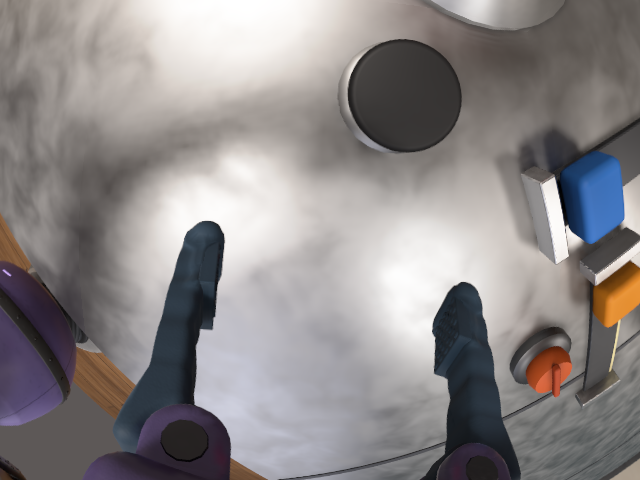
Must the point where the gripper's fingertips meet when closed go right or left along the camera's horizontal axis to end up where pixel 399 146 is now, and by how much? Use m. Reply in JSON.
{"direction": "right", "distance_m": 0.033}

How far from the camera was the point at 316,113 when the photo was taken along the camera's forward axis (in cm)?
18.9

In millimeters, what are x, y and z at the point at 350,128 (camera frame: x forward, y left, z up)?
(174, -18, 66)

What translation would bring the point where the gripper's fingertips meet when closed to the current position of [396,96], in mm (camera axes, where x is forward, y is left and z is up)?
(2, -30, 88)

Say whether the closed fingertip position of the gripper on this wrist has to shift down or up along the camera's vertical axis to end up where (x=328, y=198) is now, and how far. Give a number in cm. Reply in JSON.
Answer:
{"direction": "up", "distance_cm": 4.7}

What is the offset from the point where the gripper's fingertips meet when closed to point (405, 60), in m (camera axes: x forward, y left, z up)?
(-0.007, -0.034, 0.105)

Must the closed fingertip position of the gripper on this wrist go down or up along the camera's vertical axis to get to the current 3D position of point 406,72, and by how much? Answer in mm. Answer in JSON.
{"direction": "up", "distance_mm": 99}

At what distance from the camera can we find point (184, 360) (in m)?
0.07

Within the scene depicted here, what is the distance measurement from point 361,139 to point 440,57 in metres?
0.07

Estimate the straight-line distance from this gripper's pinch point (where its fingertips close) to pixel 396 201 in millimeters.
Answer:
100

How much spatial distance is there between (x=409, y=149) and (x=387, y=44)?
5.5 centimetres

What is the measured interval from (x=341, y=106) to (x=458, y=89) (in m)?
0.07

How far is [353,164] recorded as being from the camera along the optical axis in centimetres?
20.2

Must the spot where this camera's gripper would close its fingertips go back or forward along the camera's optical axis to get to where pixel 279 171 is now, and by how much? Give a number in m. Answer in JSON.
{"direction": "forward", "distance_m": 0.072}

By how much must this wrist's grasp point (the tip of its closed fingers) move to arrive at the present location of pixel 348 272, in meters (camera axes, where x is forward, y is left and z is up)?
(0.102, -0.015, -0.008)

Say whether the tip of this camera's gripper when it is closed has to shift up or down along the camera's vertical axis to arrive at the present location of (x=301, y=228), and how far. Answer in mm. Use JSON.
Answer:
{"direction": "up", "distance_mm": 26}

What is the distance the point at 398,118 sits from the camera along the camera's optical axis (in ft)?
0.46

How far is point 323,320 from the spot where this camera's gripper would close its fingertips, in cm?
13.4

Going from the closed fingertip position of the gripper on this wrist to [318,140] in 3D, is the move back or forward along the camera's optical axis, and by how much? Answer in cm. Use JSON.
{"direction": "forward", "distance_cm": 6.2}

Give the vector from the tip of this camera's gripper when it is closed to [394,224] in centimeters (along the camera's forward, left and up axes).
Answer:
(8.4, -4.7, 2.9)
